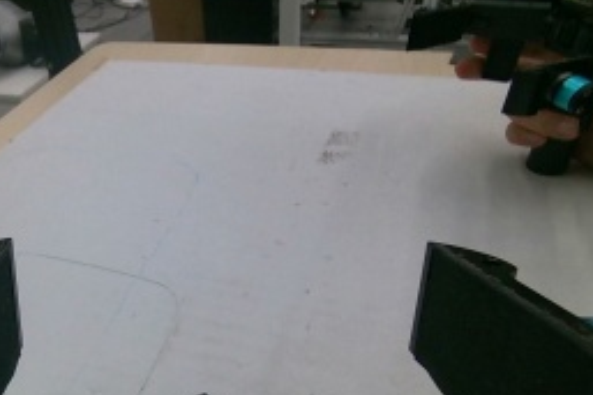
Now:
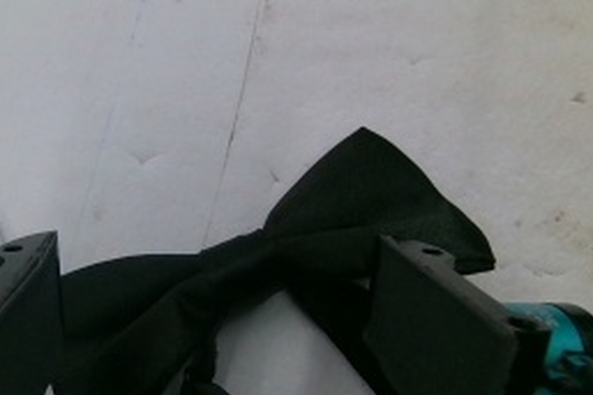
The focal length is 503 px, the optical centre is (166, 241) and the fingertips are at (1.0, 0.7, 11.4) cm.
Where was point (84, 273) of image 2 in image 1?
out of view
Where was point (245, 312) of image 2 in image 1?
out of view
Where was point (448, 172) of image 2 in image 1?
out of view
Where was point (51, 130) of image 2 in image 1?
[51, 368]
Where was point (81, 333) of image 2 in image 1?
out of view
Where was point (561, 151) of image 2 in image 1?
out of view
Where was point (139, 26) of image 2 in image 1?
[111, 325]
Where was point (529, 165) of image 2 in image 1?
out of view
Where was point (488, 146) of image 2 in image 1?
out of view
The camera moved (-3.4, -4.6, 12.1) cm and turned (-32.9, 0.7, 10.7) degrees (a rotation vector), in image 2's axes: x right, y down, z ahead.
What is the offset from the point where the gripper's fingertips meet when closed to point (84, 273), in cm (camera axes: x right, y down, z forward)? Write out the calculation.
Same point in image 1: out of view, so can't triangulate
Estimated depth ~ 13.0 cm
Right of the camera = (x - centre x) * depth / focal length = (84 - 166) * 13.0 / 503 = -2.1 cm
Down from the camera = (y - centre y) * depth / focal length = (273 - 241) * 13.0 / 503 = 0.8 cm
From the fingertips = (right, down, depth) - fingertips = (-2.1, 0.8, 13.0) - (1.0, 0.7, 11.4) = (-3.1, 0.1, 1.6) cm
Would closing now pinch that exact spot? no
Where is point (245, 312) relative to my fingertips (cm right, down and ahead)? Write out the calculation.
Same point in image 1: out of view, so can't triangulate
Estimated depth ~ 12.5 cm
Right of the camera = (x - centre x) * depth / focal length = (245 - 166) * 12.5 / 503 = 2.0 cm
Down from the camera = (y - centre y) * depth / focal length = (312 - 241) * 12.5 / 503 = 1.8 cm
From the fingertips = (right, down, depth) - fingertips = (2.0, 1.8, 12.5) - (1.0, 0.7, 11.4) = (1.0, 1.1, 1.1) cm
Would closing now pinch that exact spot? maybe
